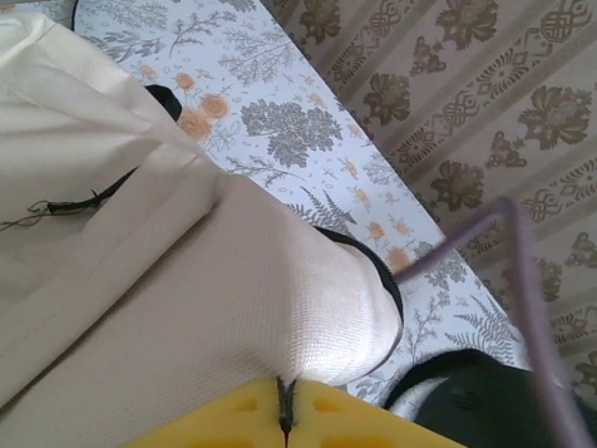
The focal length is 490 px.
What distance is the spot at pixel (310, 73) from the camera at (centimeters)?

60.2

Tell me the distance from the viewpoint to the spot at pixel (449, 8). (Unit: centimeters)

53.2

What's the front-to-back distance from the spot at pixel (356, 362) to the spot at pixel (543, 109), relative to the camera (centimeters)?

38.3

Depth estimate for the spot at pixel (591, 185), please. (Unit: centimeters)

51.2

